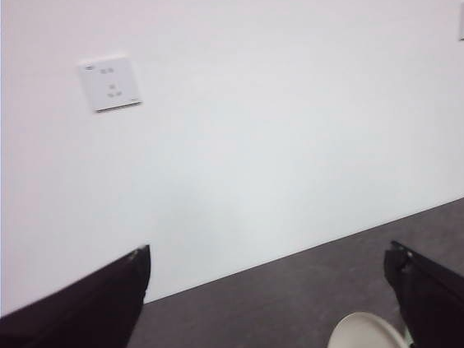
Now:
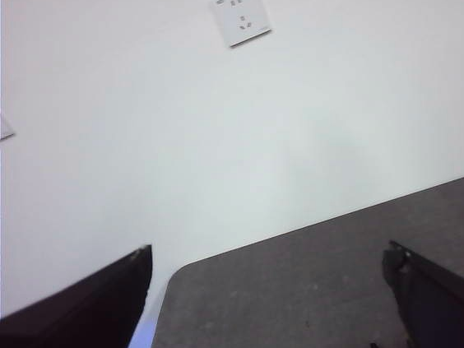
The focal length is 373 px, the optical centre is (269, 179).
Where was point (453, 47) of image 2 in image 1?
[299, 140]
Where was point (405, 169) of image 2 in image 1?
[259, 240]
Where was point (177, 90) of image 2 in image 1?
[26, 147]
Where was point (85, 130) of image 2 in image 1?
out of view
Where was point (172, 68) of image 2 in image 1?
[24, 124]
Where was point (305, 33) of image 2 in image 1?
[174, 110]
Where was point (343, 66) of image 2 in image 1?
[208, 143]
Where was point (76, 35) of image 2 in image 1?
out of view
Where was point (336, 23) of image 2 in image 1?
[203, 106]
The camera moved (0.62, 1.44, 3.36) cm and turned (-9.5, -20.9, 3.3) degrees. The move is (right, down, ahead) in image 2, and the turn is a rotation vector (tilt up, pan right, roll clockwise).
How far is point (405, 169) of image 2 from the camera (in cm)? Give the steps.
In image 1: (259, 240)
Lens distortion: small
Corrected for the turn = (259, 240) rotated by (9.5, 20.9, -3.3) degrees = (401, 175)
Parallax in y = 175 − 169 = 6 px, too small to triangulate
Depth ≈ 86.7 cm
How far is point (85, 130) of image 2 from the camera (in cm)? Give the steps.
In image 1: out of view, so can't triangulate
Depth ≈ 77.4 cm
